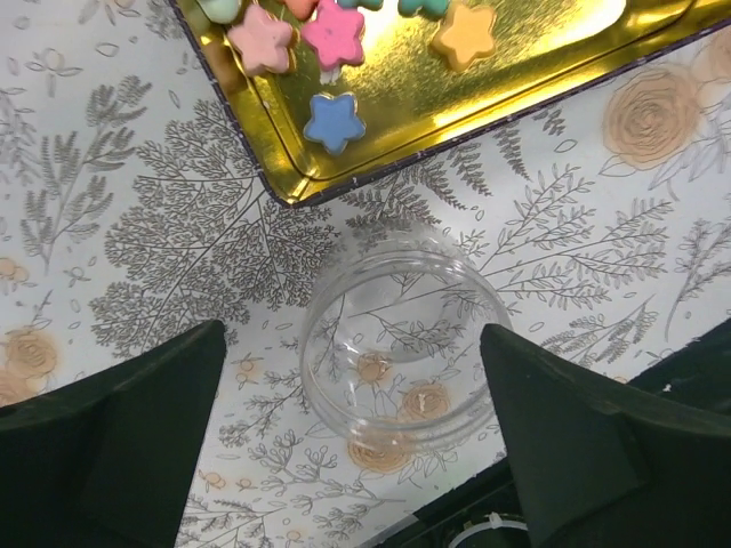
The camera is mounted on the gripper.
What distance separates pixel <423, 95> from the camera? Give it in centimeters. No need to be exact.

I'd estimate 18cm.

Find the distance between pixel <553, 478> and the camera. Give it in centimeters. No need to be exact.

Pixel <553, 478> sits about 10cm away.

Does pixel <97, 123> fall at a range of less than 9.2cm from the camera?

No.

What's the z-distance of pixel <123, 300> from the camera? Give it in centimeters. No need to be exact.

Looks like 23cm.

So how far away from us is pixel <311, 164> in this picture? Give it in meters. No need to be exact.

That's 0.20m.

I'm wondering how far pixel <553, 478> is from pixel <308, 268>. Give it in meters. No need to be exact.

About 0.15m, straight-line.

